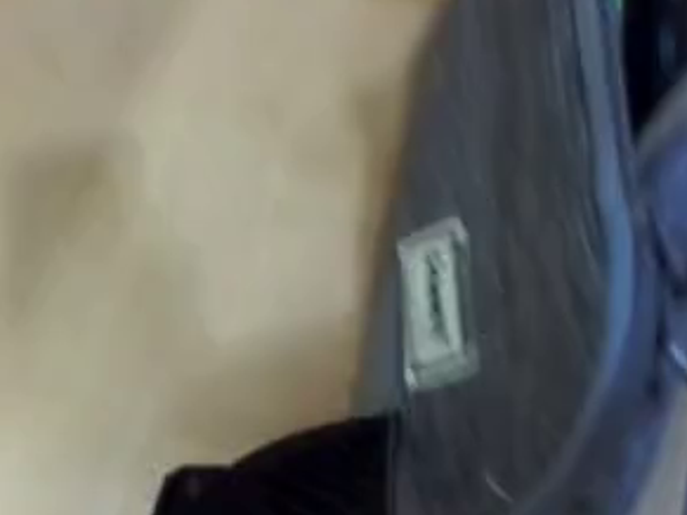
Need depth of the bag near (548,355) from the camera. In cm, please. Looks like 17.3 centimeters.
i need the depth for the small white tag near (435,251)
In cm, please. Looks like 19.6 centimeters.
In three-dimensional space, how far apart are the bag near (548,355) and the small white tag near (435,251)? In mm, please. Roughly 40 millimeters.
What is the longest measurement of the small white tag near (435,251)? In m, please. Around 0.038 meters long.
